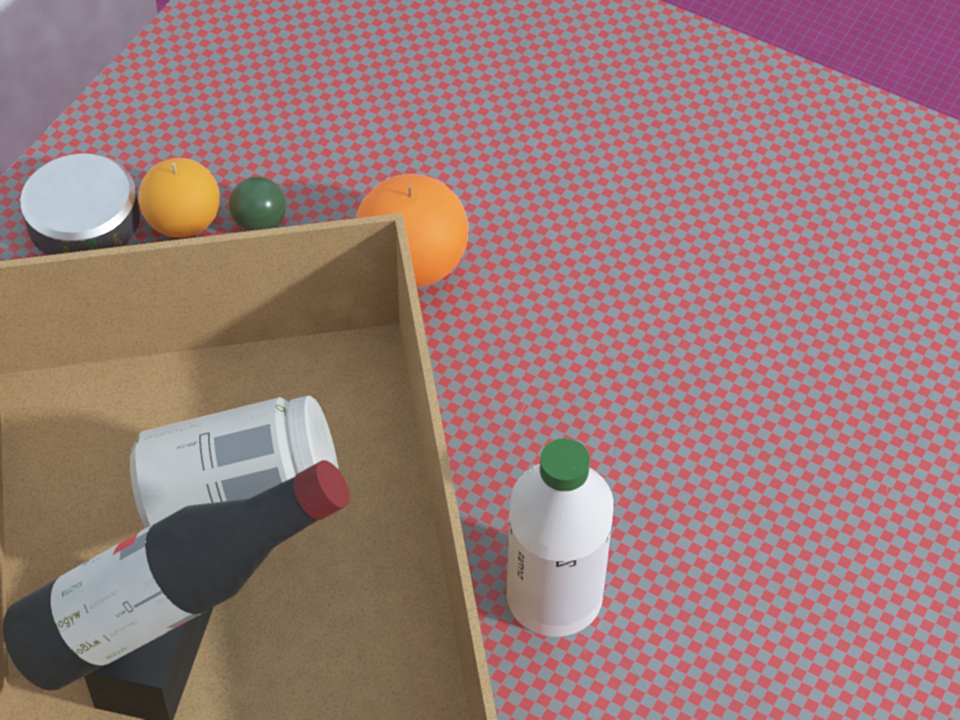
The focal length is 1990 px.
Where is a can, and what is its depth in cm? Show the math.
Position in the image: (80, 205)
Edges: (22, 209), (136, 195)
Apparent size = sqrt((136 - 22)^2 + (209 - 195)^2) = 115 px
Physical size ≈ 8.4 cm
Depth = focal length * physical size / apparent size = 1990 * 8.4 / 115 = 145.4 cm
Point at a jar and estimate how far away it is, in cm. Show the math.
Position in the image: (226, 455)
Edges: (132, 483), (327, 426)
Apparent size = sqrt((327 - 132)^2 + (483 - 426)^2) = 203 px
Physical size ≈ 12.8 cm
Depth = focal length * physical size / apparent size = 1990 * 12.8 / 203 = 125.5 cm
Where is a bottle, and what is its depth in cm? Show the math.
Position in the image: (558, 541)
Edges: (509, 534), (609, 539)
Apparent size = sqrt((609 - 509)^2 + (539 - 534)^2) = 100 px
Physical size ≈ 6.2 cm
Depth = focal length * physical size / apparent size = 1990 * 6.2 / 100 = 123.4 cm
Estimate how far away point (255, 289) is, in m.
1.40
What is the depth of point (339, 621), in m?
1.31
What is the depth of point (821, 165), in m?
1.55
